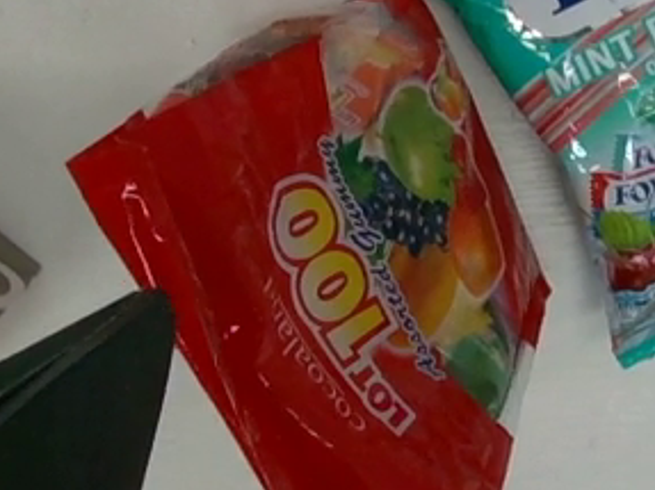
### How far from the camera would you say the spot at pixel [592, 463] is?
37.9cm

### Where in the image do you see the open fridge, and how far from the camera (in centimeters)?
no open fridge in view

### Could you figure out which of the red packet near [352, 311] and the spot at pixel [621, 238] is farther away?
the spot at pixel [621, 238]

